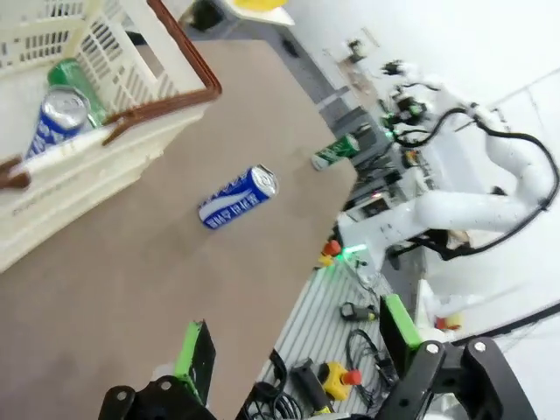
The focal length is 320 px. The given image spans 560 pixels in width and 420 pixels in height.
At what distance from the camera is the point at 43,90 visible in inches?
12.21

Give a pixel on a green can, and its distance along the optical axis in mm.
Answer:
(74, 77), 336 mm

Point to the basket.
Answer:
(166, 98)

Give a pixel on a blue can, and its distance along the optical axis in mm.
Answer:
[59, 118], 227 mm

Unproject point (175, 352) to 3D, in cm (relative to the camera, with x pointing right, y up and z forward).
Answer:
(-14.4, -16.4, 37.4)

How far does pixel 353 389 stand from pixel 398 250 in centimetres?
294.7

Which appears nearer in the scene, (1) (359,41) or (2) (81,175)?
(2) (81,175)

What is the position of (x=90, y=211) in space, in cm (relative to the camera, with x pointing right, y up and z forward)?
(-24.7, 2.0, 34.7)

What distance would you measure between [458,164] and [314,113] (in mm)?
1902

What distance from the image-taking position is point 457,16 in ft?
8.737

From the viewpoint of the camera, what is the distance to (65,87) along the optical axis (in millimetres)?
236

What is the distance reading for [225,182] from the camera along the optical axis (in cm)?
55.2

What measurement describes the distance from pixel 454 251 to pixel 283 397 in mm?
2838

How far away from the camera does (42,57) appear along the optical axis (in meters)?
0.310

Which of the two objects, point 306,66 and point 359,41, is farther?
point 306,66

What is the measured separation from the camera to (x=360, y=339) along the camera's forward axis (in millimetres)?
950

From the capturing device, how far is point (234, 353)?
1.459ft

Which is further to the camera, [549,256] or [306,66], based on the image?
[306,66]

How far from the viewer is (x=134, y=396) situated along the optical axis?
85 mm

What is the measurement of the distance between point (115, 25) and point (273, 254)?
0.464m
